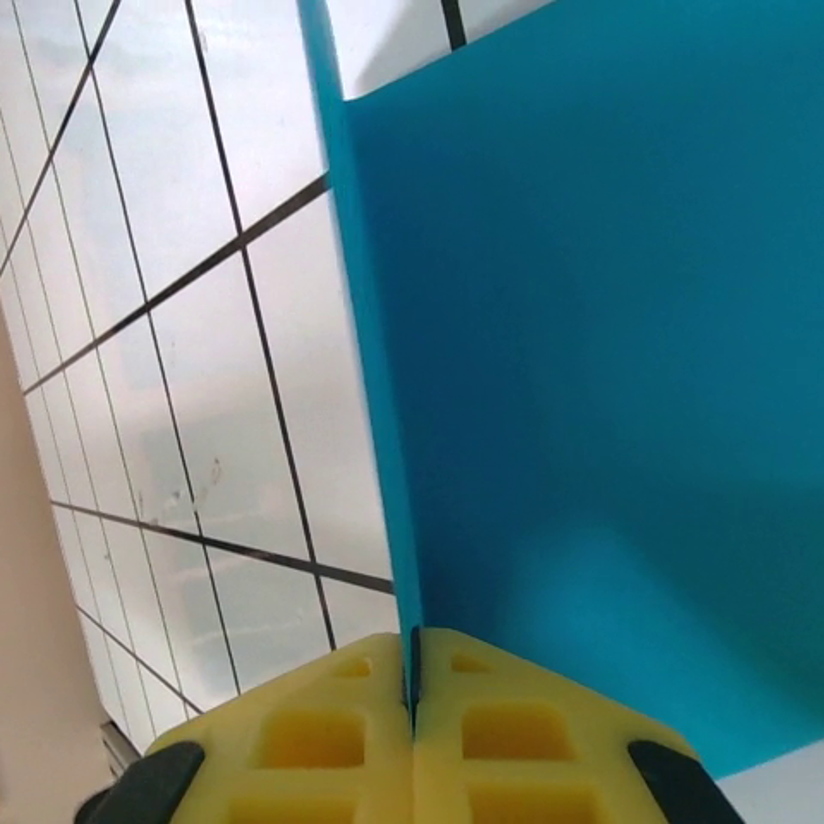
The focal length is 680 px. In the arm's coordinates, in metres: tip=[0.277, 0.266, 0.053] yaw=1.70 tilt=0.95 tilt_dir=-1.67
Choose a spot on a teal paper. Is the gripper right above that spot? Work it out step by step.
Teal paper: at (613, 213)
Going straight down, the gripper lands at: (577, 589)
Gap right in the picture ≈ 0.005 m
Gap up in the picture ≈ 0.060 m
Picture right, in the arm's axes = (cos(yaw), sin(yaw)) = (cos(1.70), sin(1.70)) = (-0.129, 0.992)
Picture up, in the arm's axes = (-sin(yaw), cos(yaw)) = (-0.992, -0.129)
Move = gap right × picture right + gap up × picture up = 0.005 × (-0.129, 0.992) + 0.060 × (-0.992, -0.129) = (-0.060, -0.003) m
Target = tip + move = (0.277, 0.266) + (-0.060, -0.003) = (0.217, 0.263) m
Length of the move = √((-0.060)² + (-0.003)²) = 0.060 m
Lined up (within 0.02 m)? 0.060 ≥ 0.02, so no
